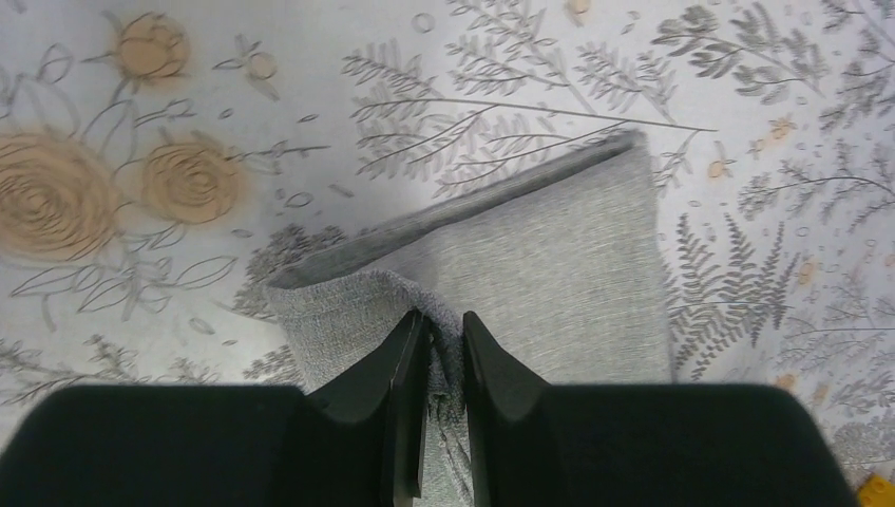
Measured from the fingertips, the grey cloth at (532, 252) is 0.06 m away.
